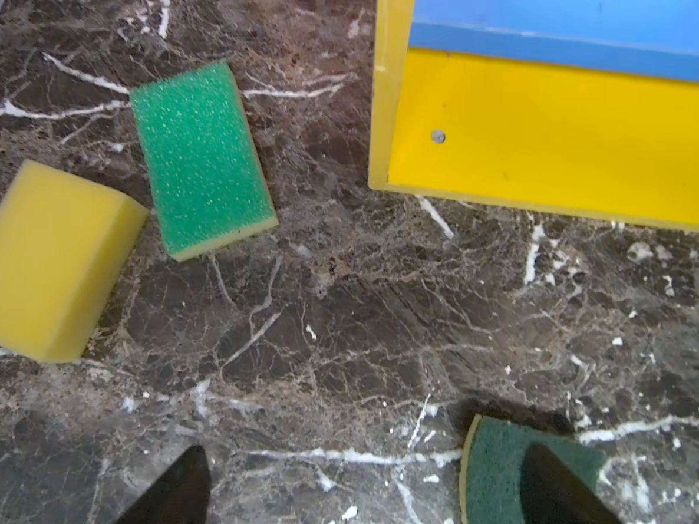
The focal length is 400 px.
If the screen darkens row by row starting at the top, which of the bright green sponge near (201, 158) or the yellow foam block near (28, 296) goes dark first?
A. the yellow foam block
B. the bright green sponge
B
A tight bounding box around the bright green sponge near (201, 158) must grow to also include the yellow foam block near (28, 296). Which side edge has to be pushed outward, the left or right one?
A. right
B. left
B
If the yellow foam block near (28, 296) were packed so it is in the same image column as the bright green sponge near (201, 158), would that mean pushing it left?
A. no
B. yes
A
